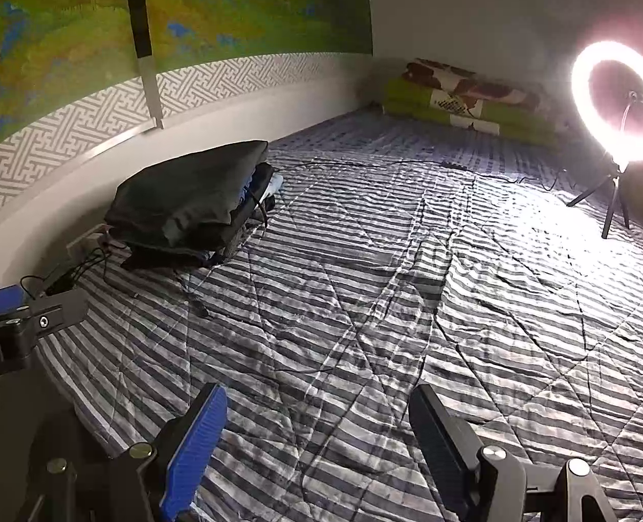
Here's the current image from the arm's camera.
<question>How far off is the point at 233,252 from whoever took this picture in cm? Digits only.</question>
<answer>53.0</answer>
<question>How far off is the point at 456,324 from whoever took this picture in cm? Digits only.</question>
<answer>36.2</answer>
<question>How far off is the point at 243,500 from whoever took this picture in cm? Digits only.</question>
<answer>21.1</answer>
